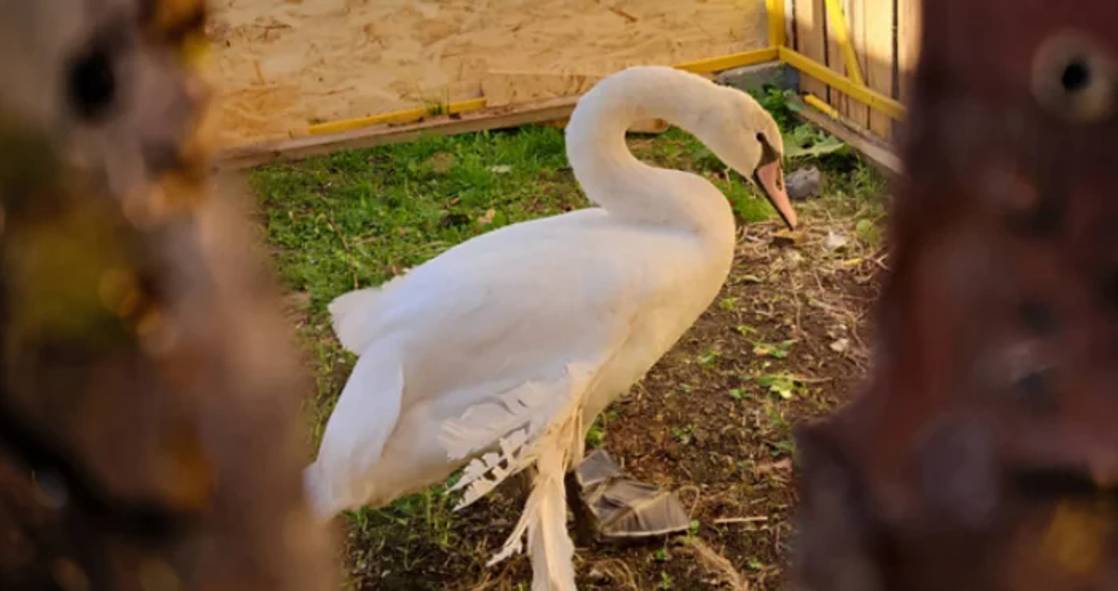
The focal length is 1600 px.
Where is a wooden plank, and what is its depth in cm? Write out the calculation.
Position in the image: (395, 134)
Opposite edges: (219, 160), (574, 106)
Span in the image = sqrt((574 - 219)^2 + (160 - 106)^2) = 359 px
Physical span ≈ 75.0 cm
Distance from the camera = focal length * physical span / span in the image = 1600 * 75.0 / 359 = 334.3 cm
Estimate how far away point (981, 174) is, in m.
1.103
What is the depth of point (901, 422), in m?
1.120
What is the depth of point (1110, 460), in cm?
110.0
